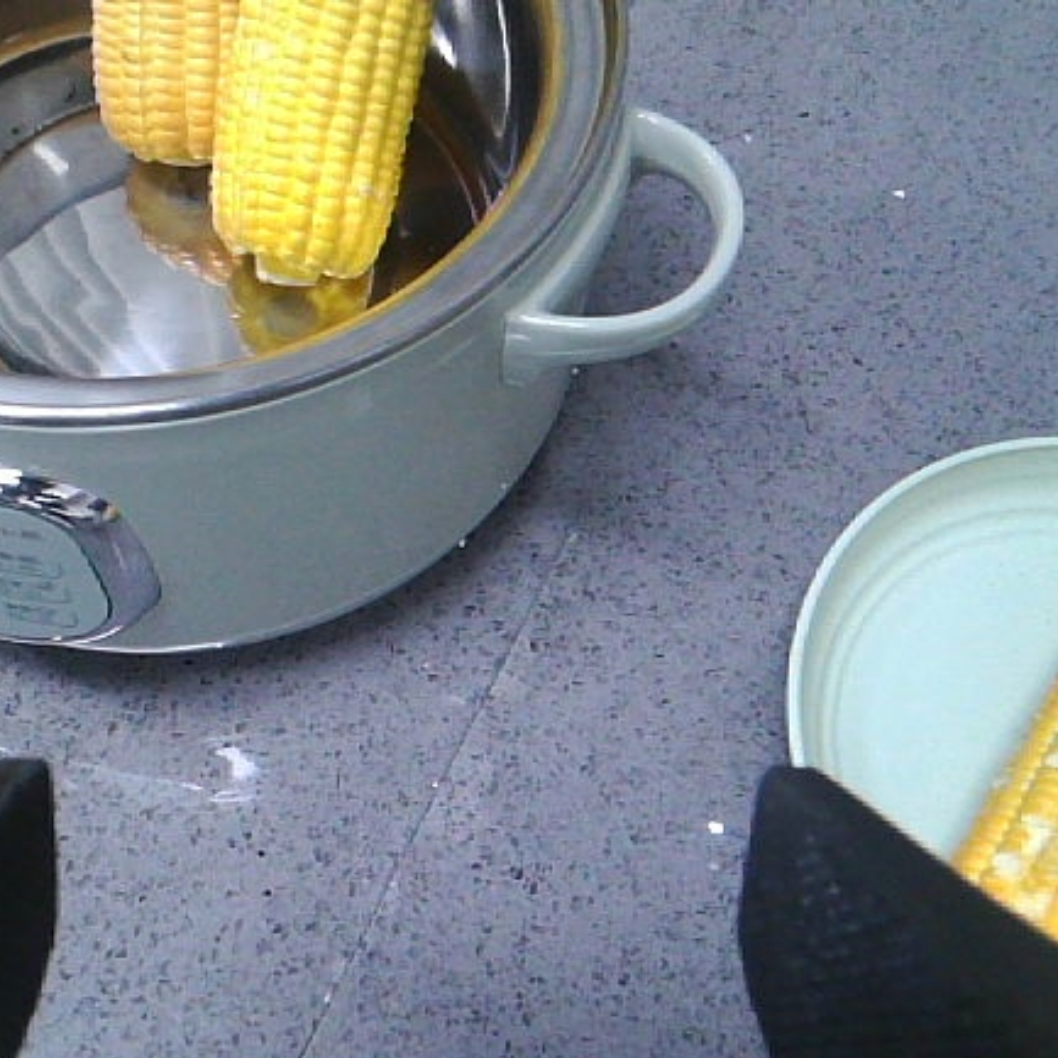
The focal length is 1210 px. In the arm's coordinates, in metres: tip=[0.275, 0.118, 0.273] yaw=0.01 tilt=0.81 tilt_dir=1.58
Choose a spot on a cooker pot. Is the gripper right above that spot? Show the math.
Cooker pot: at (13, 421)
Spot straight below the gripper: (397, 1016)
Offset right in the picture ≈ -0.077 m
Offset up in the picture ≈ 0.099 m
Picture right, in the arm's axes = (cos(yaw), sin(yaw)) = (cos(0.01), sin(0.01)) = (1.000, 0.010)
Picture up, in the arm's axes = (-sin(yaw), cos(yaw)) = (-0.010, 1.000)
Move = offset right × picture right + offset up × picture up = -0.077 × (1.000, 0.010) + 0.099 × (-0.010, 1.000) = (-0.078, 0.098) m
Target = tip + move = (0.275, 0.118) + (-0.078, 0.098) = (0.197, 0.216) m
Distance to move = √((-0.078)² + 0.098²) = 0.125 m
Lined up (within 0.02 m)? 0.125 ≥ 0.02, so no
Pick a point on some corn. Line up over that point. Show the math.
Corn: at (318, 91)
Spot straight below the gripper: (397, 1016)
Offset right in the picture ≈ -0.024 m
Offset up in the picture ≈ 0.209 m
Picture right, in the arm's axes = (cos(yaw), sin(yaw)) = (cos(0.01), sin(0.01)) = (1.000, 0.010)
Picture up, in the arm's axes = (-sin(yaw), cos(yaw)) = (-0.010, 1.000)
Move = offset right × picture right + offset up × picture up = -0.024 × (1.000, 0.010) + 0.209 × (-0.010, 1.000) = (-0.026, 0.209) m
Target = tip + move = (0.275, 0.118) + (-0.026, 0.209) = (0.249, 0.327) m
Distance to move = √((-0.026)² + 0.209²) = 0.211 m
Lined up already (within 0.02 m)? 0.211 ≥ 0.02, so no
